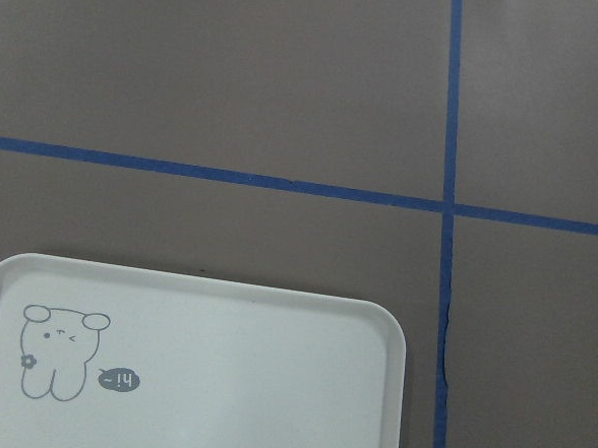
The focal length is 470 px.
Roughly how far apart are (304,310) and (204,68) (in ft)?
0.700

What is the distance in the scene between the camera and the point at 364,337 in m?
0.361

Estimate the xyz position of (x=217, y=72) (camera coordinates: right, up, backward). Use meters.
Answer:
(-0.068, 0.125, -0.392)

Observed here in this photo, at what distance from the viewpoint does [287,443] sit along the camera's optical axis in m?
0.338

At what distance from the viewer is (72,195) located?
35.4cm

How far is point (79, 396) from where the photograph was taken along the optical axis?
0.325 metres

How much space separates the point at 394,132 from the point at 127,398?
294 mm

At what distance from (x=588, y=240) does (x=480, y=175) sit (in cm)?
10.8

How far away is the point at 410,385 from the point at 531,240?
0.527 ft

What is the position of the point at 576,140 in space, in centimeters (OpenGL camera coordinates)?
(24.7, 7.4, -42.8)

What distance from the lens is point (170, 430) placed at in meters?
0.329

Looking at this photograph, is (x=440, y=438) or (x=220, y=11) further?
(x=220, y=11)

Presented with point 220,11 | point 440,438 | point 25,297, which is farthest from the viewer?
point 220,11

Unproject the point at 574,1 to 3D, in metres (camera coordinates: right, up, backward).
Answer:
(0.264, 0.214, -0.460)

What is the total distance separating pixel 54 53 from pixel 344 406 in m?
0.357

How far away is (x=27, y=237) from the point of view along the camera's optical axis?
1.126ft

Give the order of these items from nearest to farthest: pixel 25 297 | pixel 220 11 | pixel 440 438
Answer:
pixel 25 297 → pixel 440 438 → pixel 220 11

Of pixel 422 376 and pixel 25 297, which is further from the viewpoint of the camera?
pixel 422 376

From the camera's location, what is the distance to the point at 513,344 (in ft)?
1.245

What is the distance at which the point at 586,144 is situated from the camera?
1.405 ft

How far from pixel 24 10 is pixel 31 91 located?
72 mm

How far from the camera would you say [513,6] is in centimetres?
44.8

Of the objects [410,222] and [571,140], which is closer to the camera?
[410,222]
